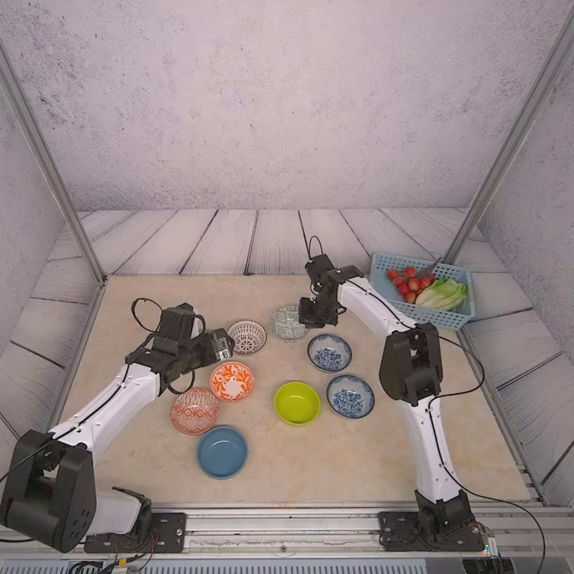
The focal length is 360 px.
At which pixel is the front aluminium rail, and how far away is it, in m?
(221, 530), 0.757 m
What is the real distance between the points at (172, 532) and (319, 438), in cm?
38.2
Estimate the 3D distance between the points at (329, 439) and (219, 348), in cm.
36.2
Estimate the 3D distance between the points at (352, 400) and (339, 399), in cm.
3.3
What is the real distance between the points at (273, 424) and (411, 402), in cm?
37.7
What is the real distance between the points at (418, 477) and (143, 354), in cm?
55.6
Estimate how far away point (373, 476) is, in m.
0.826
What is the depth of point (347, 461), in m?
0.844
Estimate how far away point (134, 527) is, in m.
0.643
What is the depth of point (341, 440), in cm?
87.8
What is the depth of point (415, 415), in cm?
63.3
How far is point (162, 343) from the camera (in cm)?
66.4
